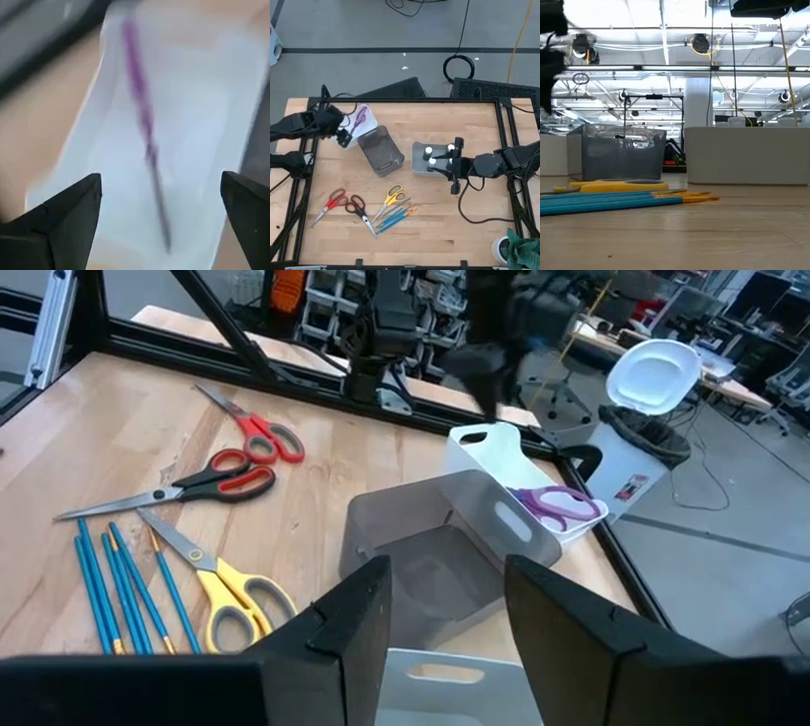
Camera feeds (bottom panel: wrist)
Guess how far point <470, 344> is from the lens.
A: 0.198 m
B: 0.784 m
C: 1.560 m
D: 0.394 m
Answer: D: 0.394 m
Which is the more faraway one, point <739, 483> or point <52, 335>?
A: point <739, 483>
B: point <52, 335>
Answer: A: point <739, 483>
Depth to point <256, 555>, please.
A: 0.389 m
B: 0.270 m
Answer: A: 0.389 m
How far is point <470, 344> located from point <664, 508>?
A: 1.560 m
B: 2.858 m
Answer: B: 2.858 m
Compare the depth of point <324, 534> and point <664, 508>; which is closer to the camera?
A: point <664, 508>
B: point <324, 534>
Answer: B: point <324, 534>
